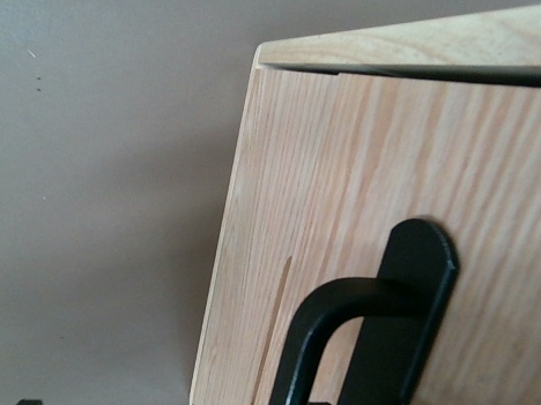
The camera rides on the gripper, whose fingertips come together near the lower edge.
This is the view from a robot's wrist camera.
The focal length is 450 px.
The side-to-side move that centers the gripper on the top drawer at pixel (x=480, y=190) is 8.0 centimetres right.
